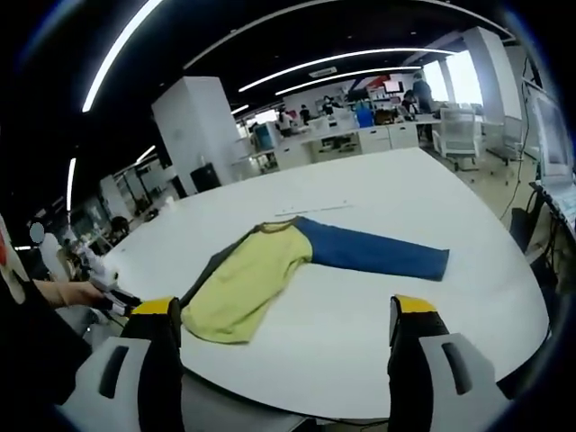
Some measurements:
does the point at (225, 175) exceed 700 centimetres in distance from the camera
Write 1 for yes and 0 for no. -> 0
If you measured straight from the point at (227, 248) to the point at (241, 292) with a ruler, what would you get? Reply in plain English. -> roughly 19.6 centimetres
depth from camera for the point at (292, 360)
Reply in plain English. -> 24.2 centimetres from the camera.
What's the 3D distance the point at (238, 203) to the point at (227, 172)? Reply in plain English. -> That's roughly 233.3 centimetres.
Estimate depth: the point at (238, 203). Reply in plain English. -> The depth is 97.7 centimetres.
